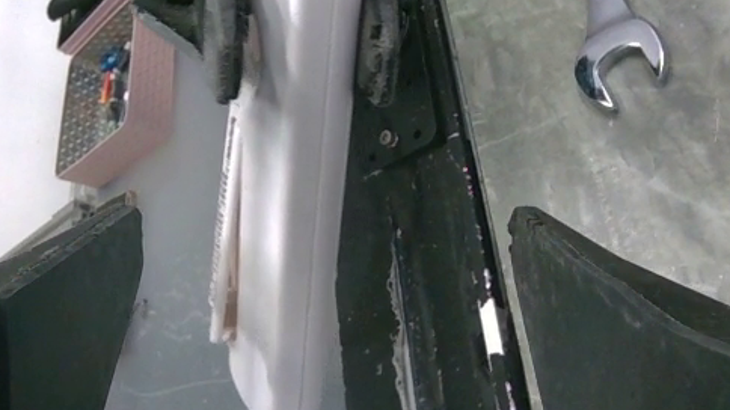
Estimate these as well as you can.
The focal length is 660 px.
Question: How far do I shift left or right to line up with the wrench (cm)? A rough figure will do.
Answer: Right: 15 cm

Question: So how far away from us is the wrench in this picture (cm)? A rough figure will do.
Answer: 35 cm

